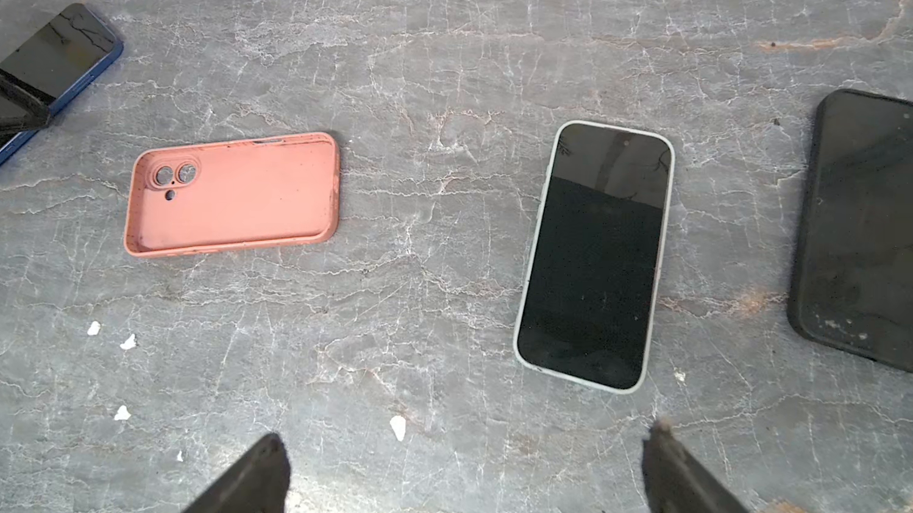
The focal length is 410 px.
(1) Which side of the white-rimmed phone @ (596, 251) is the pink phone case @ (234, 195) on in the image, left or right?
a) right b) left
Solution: b
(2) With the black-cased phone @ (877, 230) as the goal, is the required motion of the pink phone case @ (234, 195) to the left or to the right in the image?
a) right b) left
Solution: a
